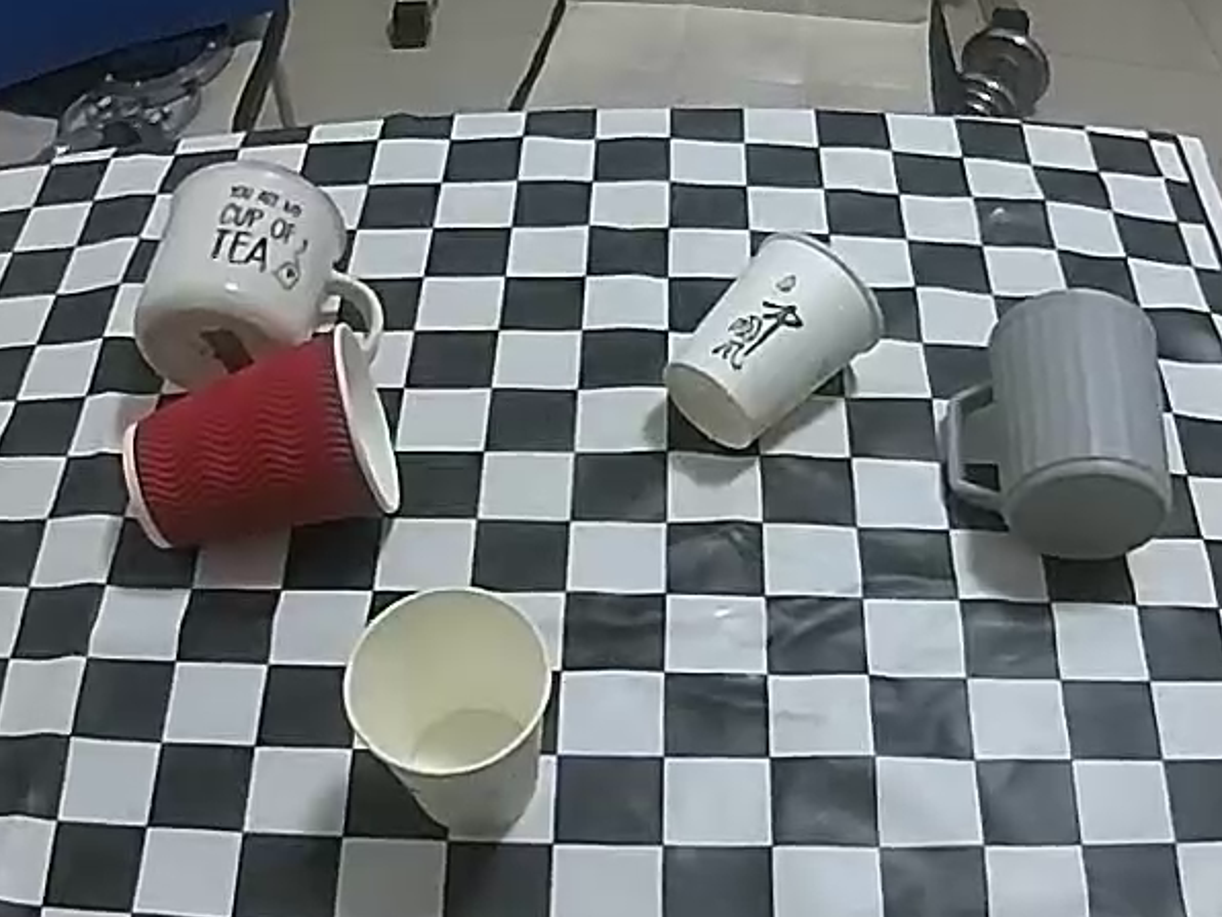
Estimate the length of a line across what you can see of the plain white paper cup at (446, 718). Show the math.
True size ≈ 8.1 cm
Opposite edges: (390, 775), (535, 630)
Apparent size = √((535 − 390)² + (775 − 630)²) = 205 px
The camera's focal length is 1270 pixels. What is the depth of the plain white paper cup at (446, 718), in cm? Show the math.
Depth = focal length × true size ÷ apparent size = 1270 × 8.1 ÷ 205 = 50.2 cm
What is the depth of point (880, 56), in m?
1.296
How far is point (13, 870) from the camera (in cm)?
50.8
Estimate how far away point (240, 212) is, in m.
0.576
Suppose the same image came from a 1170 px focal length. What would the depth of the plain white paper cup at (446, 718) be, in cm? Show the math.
Depth = focal length × true size ÷ apparent size = 1170 × 8.1 ÷ 205 = 46.2 cm
